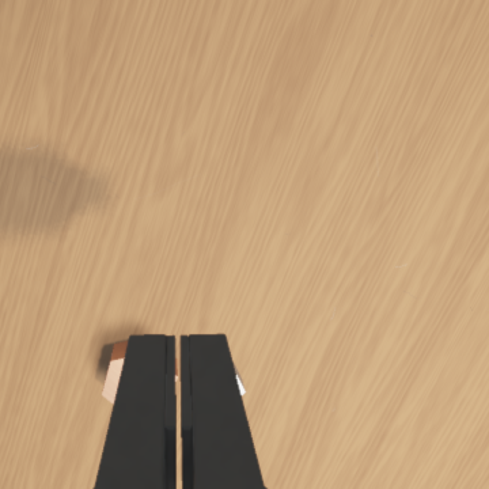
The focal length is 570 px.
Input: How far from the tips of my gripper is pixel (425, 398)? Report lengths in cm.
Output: 26.7 centimeters
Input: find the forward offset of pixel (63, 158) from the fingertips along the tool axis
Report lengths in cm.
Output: 17.9 centimeters
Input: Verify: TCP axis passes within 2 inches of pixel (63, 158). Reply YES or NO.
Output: NO
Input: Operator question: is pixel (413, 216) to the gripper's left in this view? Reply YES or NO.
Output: NO
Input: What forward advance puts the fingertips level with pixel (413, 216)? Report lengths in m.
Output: 0.179 meters
